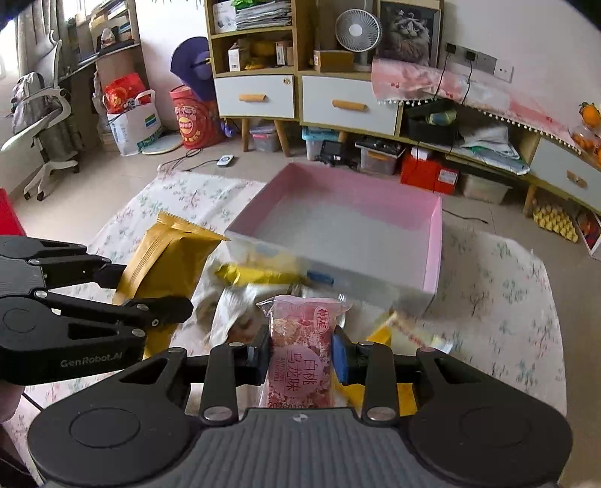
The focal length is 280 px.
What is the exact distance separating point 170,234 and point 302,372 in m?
0.12

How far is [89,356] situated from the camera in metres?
0.08

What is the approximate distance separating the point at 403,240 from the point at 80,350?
382 mm

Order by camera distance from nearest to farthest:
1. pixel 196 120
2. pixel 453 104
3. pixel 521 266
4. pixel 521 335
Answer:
pixel 521 335 < pixel 521 266 < pixel 453 104 < pixel 196 120

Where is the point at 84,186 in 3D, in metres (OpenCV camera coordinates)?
(-1.296, -0.473, 1.247)

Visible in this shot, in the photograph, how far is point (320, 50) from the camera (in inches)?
33.12

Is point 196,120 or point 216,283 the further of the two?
point 196,120

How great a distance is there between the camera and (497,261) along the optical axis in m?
0.35

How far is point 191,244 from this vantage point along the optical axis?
179mm

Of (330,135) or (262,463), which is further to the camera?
(330,135)

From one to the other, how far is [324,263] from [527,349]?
281mm

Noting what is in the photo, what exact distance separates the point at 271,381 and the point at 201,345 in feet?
0.63

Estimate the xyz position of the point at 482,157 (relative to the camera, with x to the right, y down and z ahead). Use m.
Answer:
(0.652, -0.390, 0.795)

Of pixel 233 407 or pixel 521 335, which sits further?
pixel 521 335

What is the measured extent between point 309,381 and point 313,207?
0.34 metres

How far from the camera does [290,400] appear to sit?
11.6 centimetres

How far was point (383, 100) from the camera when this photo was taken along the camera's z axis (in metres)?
0.82

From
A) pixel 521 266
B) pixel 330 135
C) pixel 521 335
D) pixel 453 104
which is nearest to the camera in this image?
pixel 521 335

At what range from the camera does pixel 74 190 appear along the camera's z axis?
1.23m

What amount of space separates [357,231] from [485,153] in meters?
0.80

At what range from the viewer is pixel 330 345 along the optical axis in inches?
4.80

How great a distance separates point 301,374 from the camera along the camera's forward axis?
119 millimetres

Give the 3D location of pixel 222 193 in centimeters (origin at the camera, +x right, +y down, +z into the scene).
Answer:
(-13.8, -12.8, 46.8)
